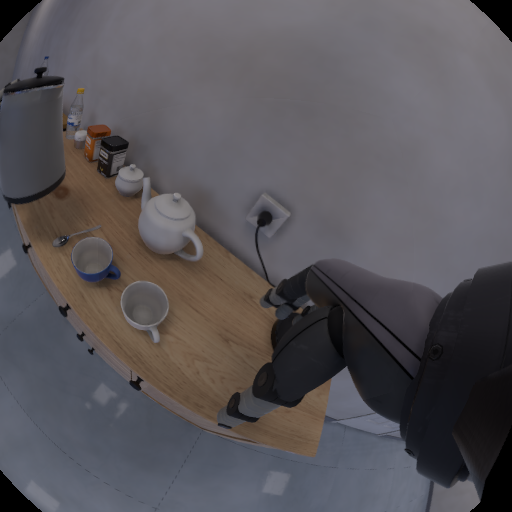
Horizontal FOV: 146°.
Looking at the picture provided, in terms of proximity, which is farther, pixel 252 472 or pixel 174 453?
pixel 252 472

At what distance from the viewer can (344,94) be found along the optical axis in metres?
0.30

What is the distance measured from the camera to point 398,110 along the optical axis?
271 mm

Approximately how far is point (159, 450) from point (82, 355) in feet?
2.06

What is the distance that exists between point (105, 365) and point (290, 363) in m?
1.16

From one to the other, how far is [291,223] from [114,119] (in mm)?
751

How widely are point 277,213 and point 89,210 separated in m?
0.49

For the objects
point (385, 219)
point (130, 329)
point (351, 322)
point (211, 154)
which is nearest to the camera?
point (351, 322)

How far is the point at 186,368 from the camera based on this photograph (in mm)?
324

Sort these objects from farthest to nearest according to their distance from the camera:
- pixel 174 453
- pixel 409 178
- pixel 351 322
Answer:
pixel 174 453, pixel 409 178, pixel 351 322

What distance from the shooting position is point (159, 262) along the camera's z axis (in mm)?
438

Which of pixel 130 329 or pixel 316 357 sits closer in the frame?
pixel 316 357

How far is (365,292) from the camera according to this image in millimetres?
62

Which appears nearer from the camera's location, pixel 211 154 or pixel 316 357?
pixel 316 357

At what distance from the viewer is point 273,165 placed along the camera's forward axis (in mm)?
441

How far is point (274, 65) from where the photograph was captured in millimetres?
307

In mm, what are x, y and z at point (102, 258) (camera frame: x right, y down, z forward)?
(-320, 5, 335)

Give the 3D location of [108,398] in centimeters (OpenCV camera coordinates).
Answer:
(-73.4, 70.9, 62.7)

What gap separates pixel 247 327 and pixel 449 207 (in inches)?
23.32

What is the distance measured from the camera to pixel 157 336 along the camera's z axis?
0.29 metres

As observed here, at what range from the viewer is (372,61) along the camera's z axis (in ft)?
0.75

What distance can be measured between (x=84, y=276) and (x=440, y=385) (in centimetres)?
42.0

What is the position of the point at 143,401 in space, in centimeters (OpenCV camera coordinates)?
(-57.8, 74.8, 72.7)
